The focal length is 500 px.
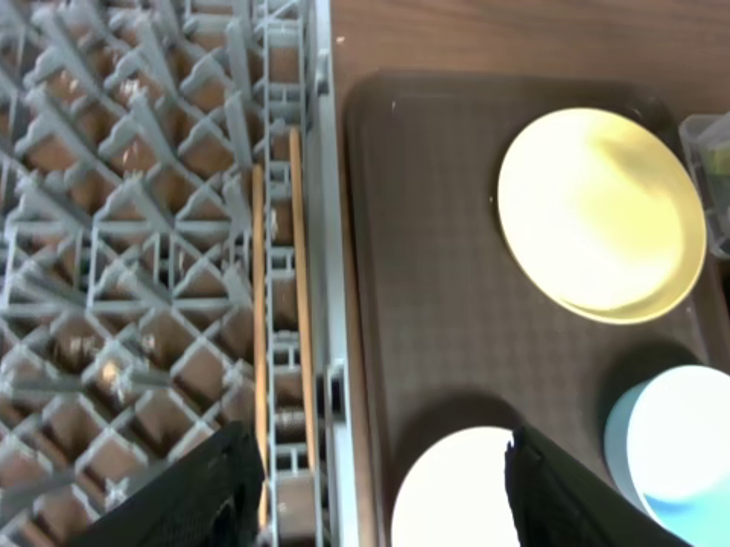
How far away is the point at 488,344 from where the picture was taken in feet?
1.209

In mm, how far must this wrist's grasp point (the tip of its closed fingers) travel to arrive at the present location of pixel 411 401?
262

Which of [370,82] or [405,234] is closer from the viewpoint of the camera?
[405,234]

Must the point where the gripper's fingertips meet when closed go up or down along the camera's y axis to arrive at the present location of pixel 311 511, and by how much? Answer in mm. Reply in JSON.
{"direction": "down", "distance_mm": 120}

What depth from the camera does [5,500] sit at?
0.295 metres

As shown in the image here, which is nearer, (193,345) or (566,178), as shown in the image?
(193,345)

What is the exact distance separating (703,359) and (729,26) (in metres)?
0.359

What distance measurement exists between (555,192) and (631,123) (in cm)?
9.4

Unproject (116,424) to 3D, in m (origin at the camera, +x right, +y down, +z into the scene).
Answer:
(-0.155, 0.095, 0.313)

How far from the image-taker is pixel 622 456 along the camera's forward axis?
0.333m

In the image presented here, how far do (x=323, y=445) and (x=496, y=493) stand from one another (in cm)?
12.5

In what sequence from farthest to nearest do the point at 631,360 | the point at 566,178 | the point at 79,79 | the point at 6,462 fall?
the point at 566,178, the point at 631,360, the point at 79,79, the point at 6,462

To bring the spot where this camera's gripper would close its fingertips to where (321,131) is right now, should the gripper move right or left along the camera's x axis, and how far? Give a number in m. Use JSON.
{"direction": "left", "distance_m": 0.028}

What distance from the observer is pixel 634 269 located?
40.1 centimetres

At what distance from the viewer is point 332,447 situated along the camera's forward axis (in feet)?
0.842

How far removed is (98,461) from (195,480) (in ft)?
0.963

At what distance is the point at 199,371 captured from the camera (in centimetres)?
33.3

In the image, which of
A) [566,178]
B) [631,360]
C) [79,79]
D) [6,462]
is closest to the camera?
[6,462]

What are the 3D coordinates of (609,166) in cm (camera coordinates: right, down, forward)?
(21.3, -9.4, 42.2)

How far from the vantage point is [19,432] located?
30.5 cm

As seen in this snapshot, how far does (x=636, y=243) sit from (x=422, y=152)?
197mm

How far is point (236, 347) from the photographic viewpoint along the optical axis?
0.339 m

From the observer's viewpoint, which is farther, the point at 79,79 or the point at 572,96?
the point at 572,96

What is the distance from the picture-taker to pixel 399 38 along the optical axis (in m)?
0.432

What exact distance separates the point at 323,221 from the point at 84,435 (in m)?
0.205

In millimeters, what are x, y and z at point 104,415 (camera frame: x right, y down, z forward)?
(-165, 90, 316)

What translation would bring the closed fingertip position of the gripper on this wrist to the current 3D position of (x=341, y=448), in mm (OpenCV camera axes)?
(-14, 53, 150)
